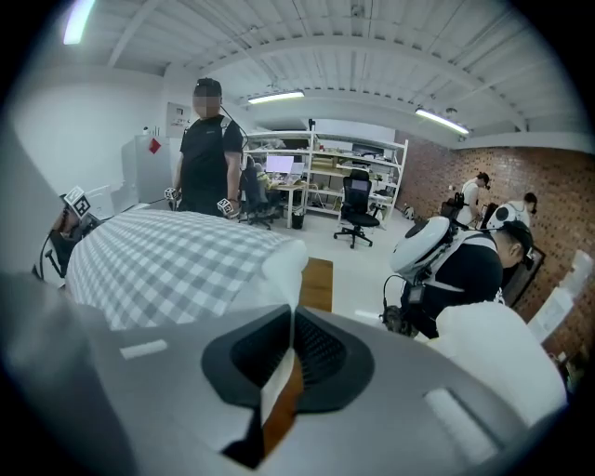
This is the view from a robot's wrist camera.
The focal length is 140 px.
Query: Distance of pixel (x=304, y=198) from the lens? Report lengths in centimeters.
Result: 305.0 cm from the camera.
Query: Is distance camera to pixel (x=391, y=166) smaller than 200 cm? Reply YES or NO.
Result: NO
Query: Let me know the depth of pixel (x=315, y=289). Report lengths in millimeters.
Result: That's 418 mm.
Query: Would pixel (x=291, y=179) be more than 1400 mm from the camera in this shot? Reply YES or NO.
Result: YES
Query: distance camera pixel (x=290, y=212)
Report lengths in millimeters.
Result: I'd say 2559 mm.
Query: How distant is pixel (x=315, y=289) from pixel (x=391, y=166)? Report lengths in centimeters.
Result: About 371.9 cm apart.
